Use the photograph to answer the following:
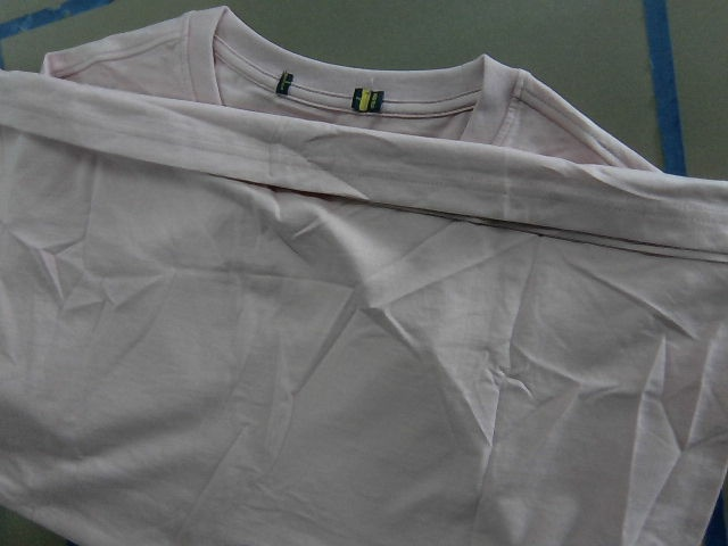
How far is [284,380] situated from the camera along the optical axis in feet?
1.02

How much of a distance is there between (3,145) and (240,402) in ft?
0.77

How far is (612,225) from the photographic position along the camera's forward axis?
0.26 m

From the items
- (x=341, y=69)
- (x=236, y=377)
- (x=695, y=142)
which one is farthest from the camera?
(x=236, y=377)

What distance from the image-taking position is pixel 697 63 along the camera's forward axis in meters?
0.25

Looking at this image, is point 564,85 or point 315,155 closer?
point 564,85

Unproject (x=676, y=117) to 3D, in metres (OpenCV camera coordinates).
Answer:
(0.149, -0.074, 0.252)

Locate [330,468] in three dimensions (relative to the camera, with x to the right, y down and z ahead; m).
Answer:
(-0.020, 0.115, 0.306)

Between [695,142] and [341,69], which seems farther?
[341,69]

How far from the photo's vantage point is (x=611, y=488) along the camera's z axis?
0.879ft

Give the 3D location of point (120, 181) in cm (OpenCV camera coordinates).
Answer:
(-15.4, -5.6, 33.0)

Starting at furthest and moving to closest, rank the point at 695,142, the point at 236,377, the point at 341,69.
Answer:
the point at 236,377, the point at 341,69, the point at 695,142

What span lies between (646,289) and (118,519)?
1.147ft

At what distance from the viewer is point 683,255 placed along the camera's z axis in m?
0.25

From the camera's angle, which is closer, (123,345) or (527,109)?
(527,109)

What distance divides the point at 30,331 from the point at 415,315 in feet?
0.86

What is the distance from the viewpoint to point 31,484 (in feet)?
1.18

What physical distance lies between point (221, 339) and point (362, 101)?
0.16 metres

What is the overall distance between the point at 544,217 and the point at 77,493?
1.132 feet

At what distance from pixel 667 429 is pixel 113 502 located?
1.101 feet

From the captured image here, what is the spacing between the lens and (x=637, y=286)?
0.26 meters

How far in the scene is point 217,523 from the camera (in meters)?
0.33

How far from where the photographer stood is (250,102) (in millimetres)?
306
